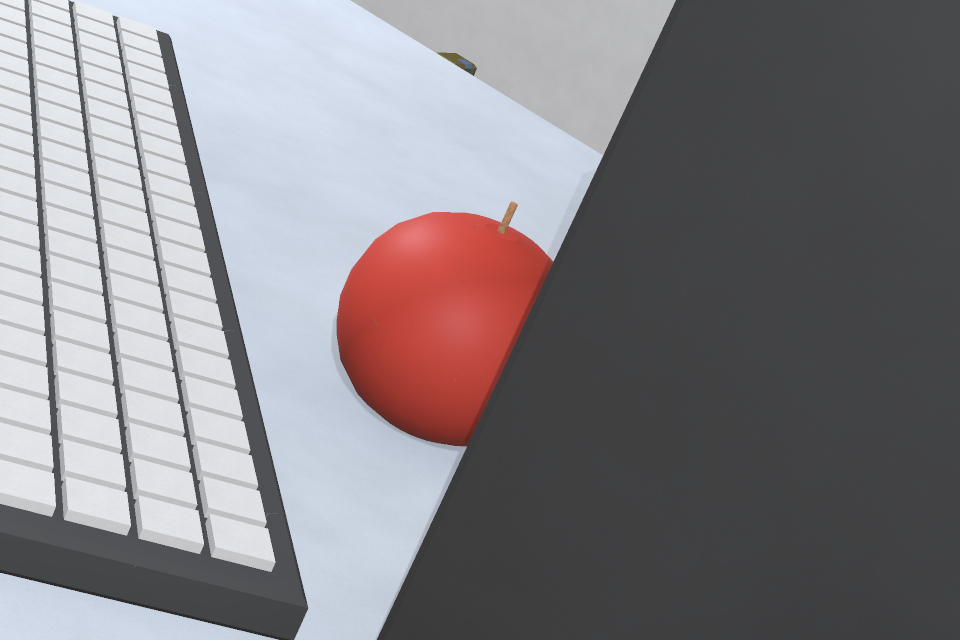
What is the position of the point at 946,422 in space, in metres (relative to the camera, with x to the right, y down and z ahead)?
(0.099, 0.022, 0.459)

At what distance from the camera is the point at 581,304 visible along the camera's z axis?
48.7 cm

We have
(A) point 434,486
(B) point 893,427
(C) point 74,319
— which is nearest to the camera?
(B) point 893,427

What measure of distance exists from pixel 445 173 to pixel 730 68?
491mm

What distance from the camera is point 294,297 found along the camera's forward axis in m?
0.751

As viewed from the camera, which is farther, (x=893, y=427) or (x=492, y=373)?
(x=492, y=373)

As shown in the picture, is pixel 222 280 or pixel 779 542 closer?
pixel 779 542

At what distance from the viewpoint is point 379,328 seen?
65.6 centimetres

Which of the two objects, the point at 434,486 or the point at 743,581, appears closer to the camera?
the point at 743,581

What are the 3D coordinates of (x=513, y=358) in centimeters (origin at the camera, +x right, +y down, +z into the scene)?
(0.8, 0.9, 50.0)

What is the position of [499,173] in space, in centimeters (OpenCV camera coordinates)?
(0.9, -6.6, 98.3)

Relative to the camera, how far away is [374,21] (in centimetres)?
113.5

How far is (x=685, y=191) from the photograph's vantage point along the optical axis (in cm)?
47.2

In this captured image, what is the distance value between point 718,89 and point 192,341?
0.229m

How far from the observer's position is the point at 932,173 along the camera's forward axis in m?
0.451

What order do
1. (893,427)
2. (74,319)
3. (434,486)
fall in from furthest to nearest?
(434,486) > (74,319) > (893,427)

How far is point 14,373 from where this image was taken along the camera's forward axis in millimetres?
576

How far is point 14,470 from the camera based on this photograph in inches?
20.89

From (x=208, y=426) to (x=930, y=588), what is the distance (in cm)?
21.6

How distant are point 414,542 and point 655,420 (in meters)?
0.155

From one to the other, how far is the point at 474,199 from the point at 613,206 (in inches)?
17.94

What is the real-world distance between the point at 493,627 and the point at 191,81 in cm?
46.1

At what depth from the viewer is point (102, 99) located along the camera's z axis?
2.622 ft
